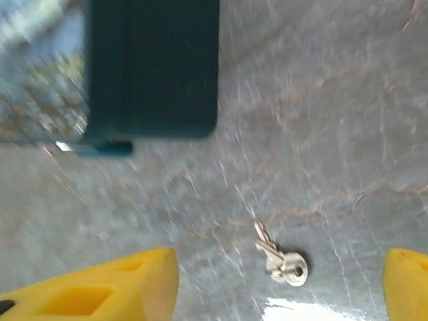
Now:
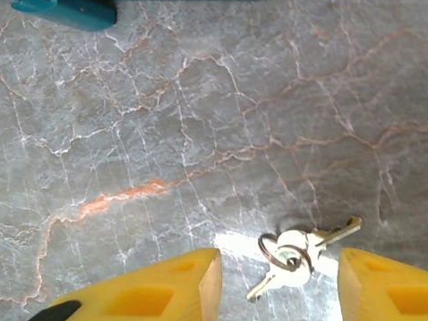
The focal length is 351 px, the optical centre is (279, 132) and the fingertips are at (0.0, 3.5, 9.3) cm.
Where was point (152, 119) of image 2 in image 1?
[154, 213]
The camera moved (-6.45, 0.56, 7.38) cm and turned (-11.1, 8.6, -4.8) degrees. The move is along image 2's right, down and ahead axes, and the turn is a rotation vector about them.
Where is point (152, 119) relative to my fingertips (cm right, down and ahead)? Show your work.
Same point in image 1: (154, 213)
Lens distortion: small
With the camera's turn undone = (154, 213) rotated by (11.1, -8.6, 4.8) degrees = (91, 133)
Parallax in x = 91 − 152 = -61 px
Pixels from centre = 91 − 279 = -188 px
Depth = (focal length × move right − pixels from centre × move ahead) / parallax = (351 × (-6.45) − (-188) × 7.38) / (-61) = (-2263.95 − (-1387.44)) / (-61) = -876.51 / (-61) = 14.4 cm
Right of the camera = (x − centre x) × depth / focal length = (152 − 279) × 14.4 / 351 = -5.2 cm
Down from the camera = (y − centre y) × depth / focal length = (119 − 132) × 14.4 / 351 = -0.5 cm
From the fingertips = (right, down, depth) − fingertips = (-5.2, -0.5, 14.4) − (0.0, 3.5, 9.3) = (-5.2, -4.0, 5.1) cm
Between the fingers? no
